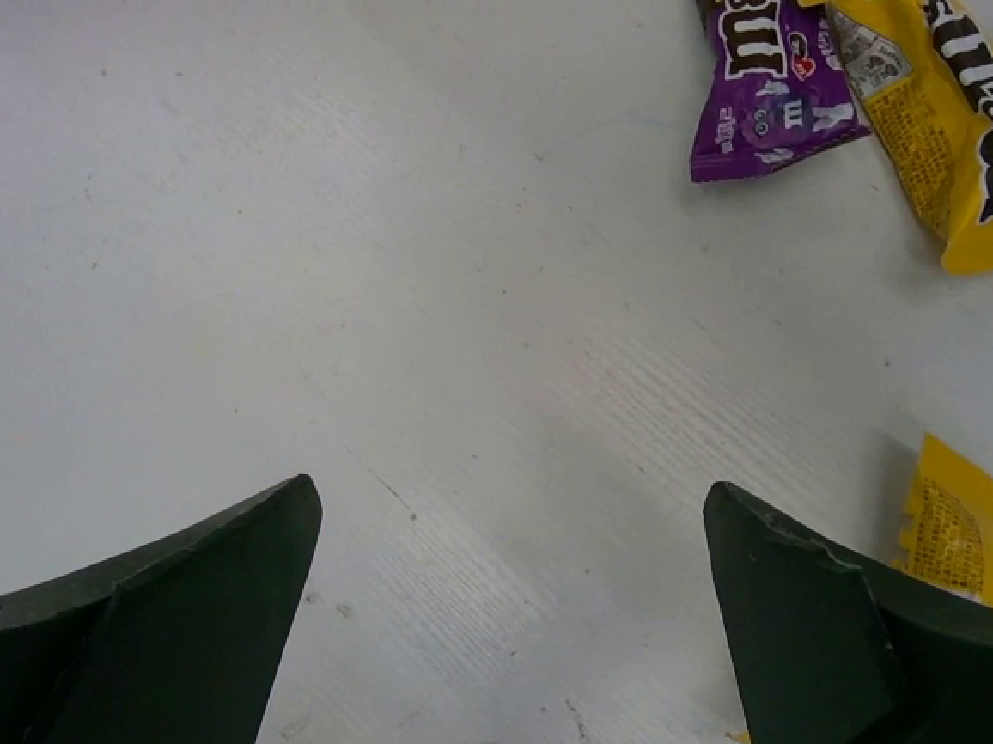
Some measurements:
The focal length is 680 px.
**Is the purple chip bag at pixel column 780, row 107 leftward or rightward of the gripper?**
Right, that's it.

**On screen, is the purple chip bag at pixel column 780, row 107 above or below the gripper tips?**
In the photo, the purple chip bag at pixel column 780, row 107 is above the gripper tips.

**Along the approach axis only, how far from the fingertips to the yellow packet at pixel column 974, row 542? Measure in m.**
About 0.024 meters along the axis.

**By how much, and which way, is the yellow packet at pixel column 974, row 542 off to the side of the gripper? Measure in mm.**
146 millimeters right, roughly.

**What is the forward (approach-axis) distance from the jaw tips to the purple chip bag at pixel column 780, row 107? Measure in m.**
Around 0.155 meters forward.

